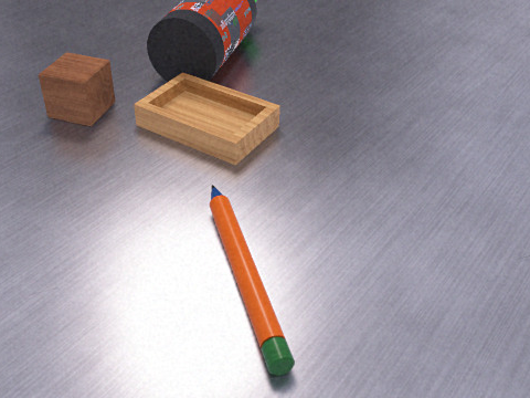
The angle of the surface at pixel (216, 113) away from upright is 90°.
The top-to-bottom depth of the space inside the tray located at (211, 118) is 0.9 cm.
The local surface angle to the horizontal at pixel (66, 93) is 90°.
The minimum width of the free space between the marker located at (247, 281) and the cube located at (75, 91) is 10.3 cm.
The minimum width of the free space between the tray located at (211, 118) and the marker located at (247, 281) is 2.9 cm.
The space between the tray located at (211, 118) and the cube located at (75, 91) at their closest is 2.6 cm.
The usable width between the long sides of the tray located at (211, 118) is 3.8 cm.
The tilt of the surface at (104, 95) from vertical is 0°.
